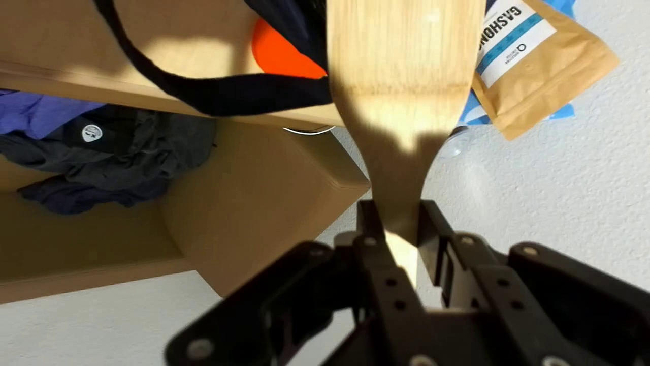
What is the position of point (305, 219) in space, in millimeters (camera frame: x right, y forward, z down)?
(-51, 863, 82)

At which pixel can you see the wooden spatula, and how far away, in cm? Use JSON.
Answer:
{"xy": [405, 96], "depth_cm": 14.6}

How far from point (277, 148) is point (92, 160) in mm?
380

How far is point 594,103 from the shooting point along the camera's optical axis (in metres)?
0.664

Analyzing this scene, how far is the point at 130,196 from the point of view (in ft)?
3.273

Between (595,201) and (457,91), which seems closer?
(457,91)

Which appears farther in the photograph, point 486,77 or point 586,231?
point 586,231

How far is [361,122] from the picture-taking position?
15.0 centimetres

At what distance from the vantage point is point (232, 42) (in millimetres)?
463

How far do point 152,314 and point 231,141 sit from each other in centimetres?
58.7

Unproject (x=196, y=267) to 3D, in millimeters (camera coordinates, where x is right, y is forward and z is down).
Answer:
(-399, 1136, 252)

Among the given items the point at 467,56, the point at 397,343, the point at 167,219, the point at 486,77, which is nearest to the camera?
the point at 397,343

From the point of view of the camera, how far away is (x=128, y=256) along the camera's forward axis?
1.030 m

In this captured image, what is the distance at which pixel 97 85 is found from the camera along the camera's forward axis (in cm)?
43.2

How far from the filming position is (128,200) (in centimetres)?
100.1

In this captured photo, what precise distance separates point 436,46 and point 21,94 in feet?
2.256

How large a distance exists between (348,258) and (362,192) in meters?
0.774

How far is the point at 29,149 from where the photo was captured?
67.6 centimetres
